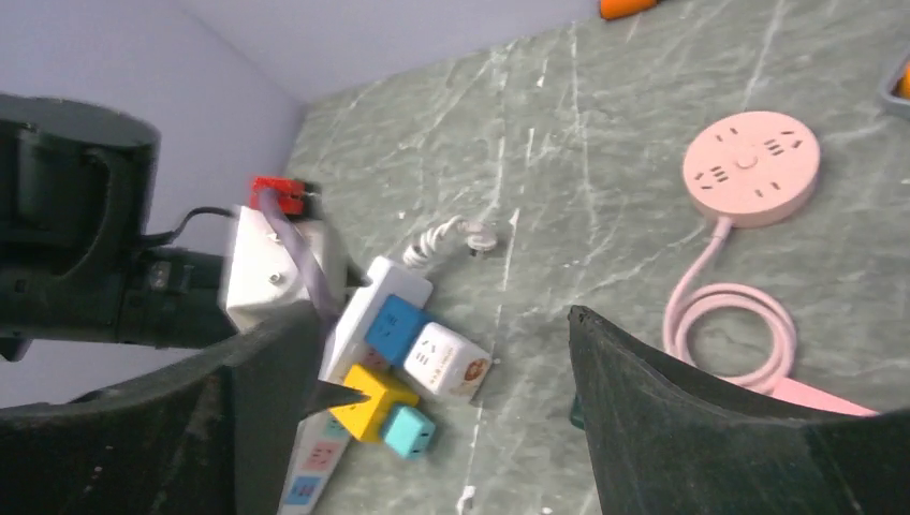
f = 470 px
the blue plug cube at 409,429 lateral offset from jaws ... 48mm left.
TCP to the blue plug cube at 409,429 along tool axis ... 82mm.
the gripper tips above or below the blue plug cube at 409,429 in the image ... Above.
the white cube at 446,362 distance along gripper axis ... 125mm.
